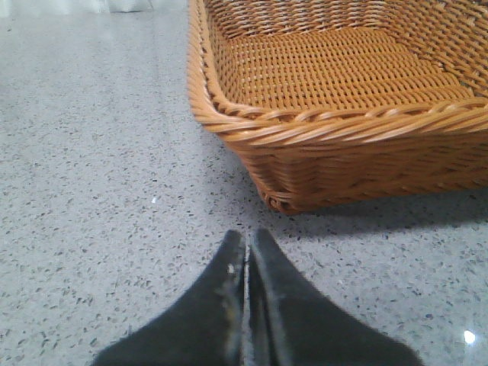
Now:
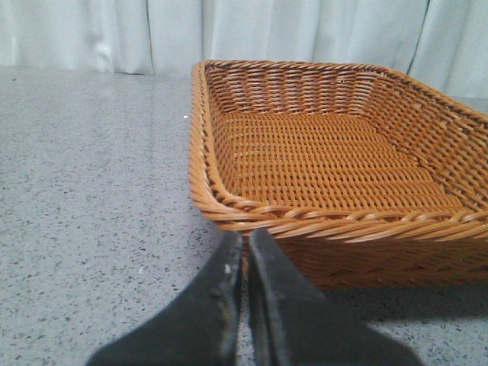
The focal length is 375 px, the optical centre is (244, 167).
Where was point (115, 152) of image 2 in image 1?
[118, 91]
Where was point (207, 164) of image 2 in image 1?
[207, 79]
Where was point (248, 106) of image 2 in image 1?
[254, 29]
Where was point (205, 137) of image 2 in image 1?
[204, 54]
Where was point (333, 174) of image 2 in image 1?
[350, 88]
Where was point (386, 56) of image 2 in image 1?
out of view
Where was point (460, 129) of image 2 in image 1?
out of view
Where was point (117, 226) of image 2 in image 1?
[126, 161]
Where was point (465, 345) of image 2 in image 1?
out of view
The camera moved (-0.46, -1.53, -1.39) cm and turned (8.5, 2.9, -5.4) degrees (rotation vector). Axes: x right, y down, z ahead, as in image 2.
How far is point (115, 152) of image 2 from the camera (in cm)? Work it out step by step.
In image 1: (118, 91)
Lens distortion: small
Without the rotation = (118, 91) rotated by (-8.5, -2.9, 5.4) degrees = (105, 134)
Disparity in y = 134 - 152 = -18 px
Pixels from centre = 134 - 167 = -33 px
Depth = (focal length × move down - pixels from centre × move ahead) / disparity = (375 × (-1.53) - (-33) × (-1.39)) / (-18) = (-573.75 - 45.87) / (-18) = -619.62 / (-18) = 34.4 cm
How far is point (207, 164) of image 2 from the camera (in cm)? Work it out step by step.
In image 1: (207, 79)
Lens distortion: small
Without the rotation = (207, 79) rotated by (-8.5, -2.9, 5.4) degrees = (195, 132)
Disparity in y = 132 - 164 = -32 px
Pixels from centre = 132 - 167 = -35 px
Depth = (focal length × move down - pixels from centre × move ahead) / disparity = (375 × (-1.53) - (-35) × (-1.39)) / (-32) = (-573.75 - 48.65) / (-32) = -622.4 / (-32) = 19.4 cm
